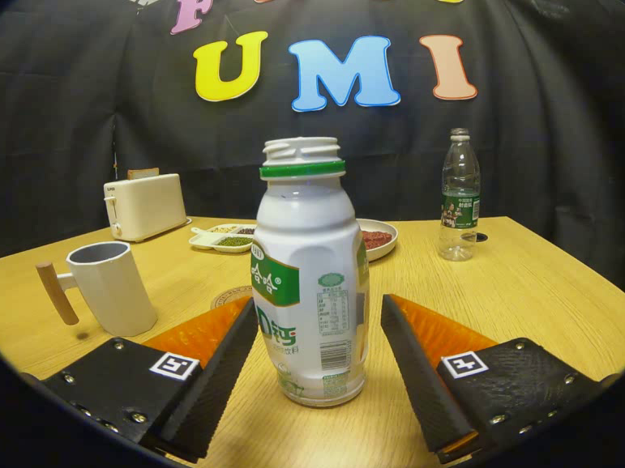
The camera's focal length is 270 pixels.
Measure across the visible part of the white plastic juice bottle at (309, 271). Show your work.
True span ≈ 5.2 cm
Opposite edges: (250, 275), (367, 268)
Span in the image = √((367 − 250)² + (275 − 268)²) = 117 px
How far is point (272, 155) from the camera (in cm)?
11.1
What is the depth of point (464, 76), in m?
0.756
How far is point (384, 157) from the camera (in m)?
0.839
